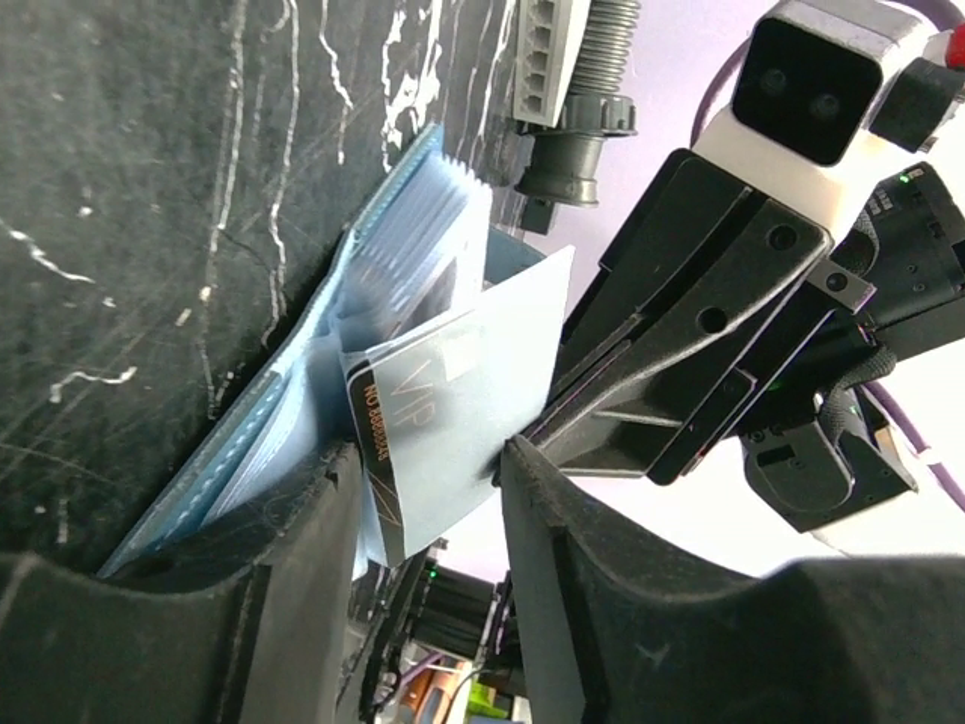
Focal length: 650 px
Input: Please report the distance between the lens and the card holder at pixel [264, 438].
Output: Around 0.11 m
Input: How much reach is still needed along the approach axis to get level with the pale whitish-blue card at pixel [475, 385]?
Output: Around 0.01 m
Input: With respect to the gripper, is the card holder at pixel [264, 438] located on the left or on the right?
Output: Left
